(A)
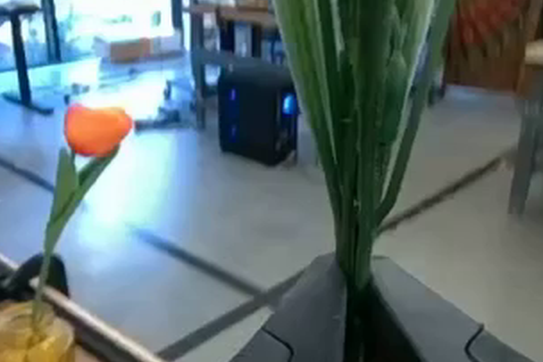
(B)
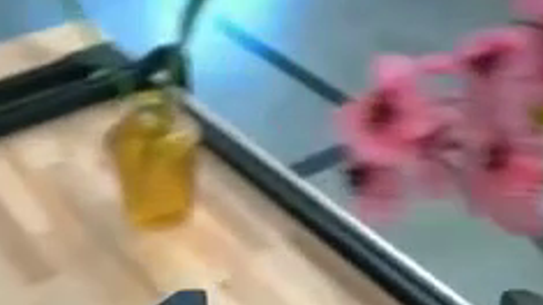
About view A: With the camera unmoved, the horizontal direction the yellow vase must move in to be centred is right.
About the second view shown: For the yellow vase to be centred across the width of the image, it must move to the right.
